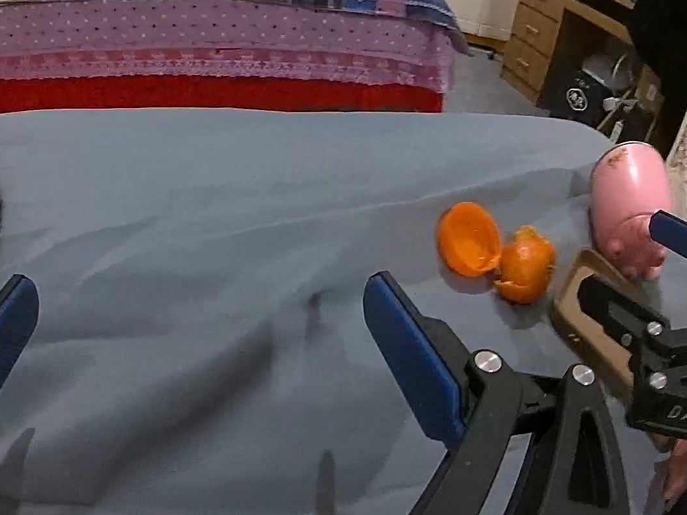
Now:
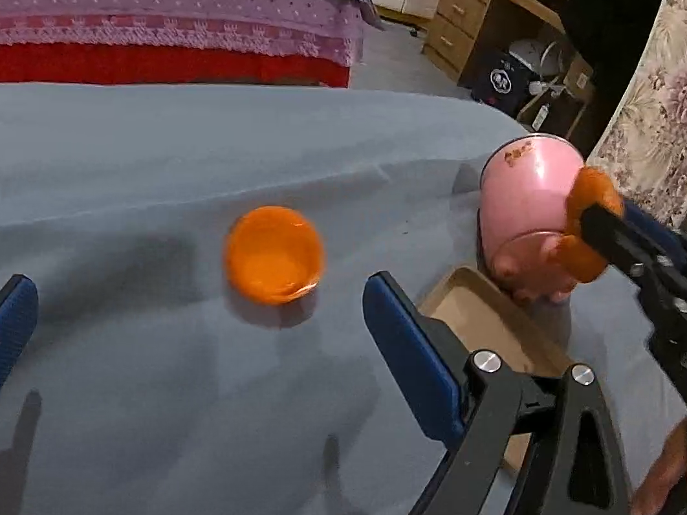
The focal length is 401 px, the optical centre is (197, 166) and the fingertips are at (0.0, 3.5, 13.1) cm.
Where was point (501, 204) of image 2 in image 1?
[609, 199]
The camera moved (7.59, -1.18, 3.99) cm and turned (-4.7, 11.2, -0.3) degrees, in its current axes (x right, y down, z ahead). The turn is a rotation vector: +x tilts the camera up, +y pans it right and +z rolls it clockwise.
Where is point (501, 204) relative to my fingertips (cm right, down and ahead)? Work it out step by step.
In image 1: (609, 199)
Lens distortion: too large to triangulate
Depth by eye ≈ 16.7 cm
Right of the camera ≈ 16.1 cm
Down from the camera ≈ 2.0 cm
From the fingertips = (right, down, depth) − fingertips = (16.1, 2.0, 16.7) − (0.0, 3.5, 13.1) = (16.1, -1.5, 3.6) cm
Would closing now pinch that exact spot? no
